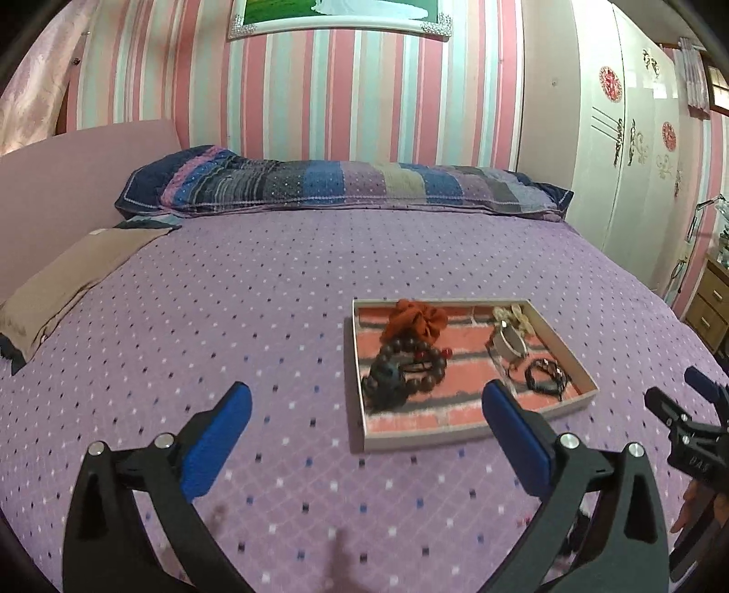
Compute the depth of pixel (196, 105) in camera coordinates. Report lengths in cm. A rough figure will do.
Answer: 123
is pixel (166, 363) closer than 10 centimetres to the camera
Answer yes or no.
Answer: no
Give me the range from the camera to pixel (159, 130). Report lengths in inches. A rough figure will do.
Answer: 44
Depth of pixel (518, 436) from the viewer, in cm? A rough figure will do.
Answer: 7
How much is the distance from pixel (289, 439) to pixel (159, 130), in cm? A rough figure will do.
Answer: 185
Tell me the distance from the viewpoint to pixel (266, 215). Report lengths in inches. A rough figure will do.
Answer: 38
